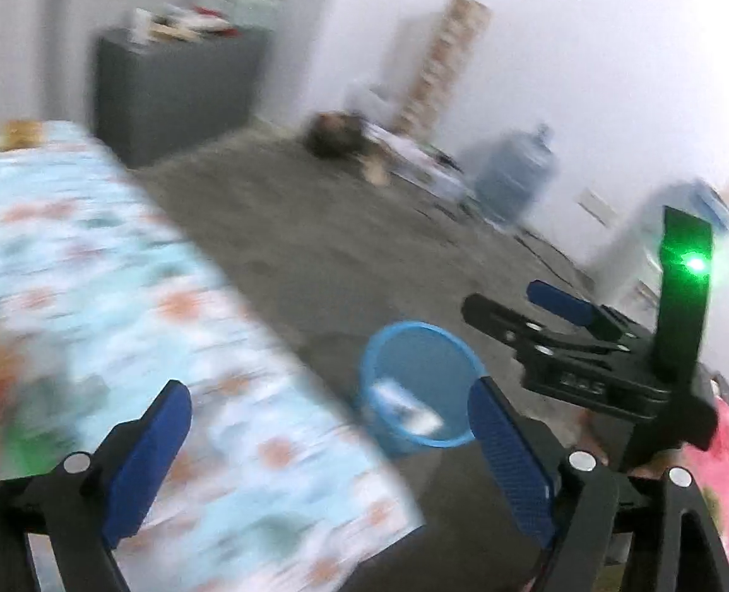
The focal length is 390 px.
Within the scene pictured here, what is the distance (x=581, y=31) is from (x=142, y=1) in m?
1.670

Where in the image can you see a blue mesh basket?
(396, 430)

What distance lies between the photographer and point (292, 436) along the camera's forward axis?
0.242 meters

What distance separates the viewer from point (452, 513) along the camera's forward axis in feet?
2.443

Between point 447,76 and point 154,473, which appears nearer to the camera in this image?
point 154,473

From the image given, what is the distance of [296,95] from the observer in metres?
1.362

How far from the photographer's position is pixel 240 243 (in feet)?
3.322

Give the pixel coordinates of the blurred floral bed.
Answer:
(89, 323)

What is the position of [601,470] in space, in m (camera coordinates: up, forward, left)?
(-0.038, 0.067, -0.053)

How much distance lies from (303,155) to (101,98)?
797mm

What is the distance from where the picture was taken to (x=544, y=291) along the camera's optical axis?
0.268 m

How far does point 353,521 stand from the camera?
0.725 ft

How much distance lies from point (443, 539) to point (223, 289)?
72.0 cm

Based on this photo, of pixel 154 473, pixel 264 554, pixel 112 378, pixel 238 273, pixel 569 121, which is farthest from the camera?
pixel 569 121

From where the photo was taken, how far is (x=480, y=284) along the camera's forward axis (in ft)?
4.190

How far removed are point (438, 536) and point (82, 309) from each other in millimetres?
779

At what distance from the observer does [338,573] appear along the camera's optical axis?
0.201m

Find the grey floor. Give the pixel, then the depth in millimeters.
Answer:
(329, 234), 1163 millimeters

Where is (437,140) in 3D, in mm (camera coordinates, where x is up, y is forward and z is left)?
(727, 1696, -354)

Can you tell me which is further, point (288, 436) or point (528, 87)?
point (528, 87)
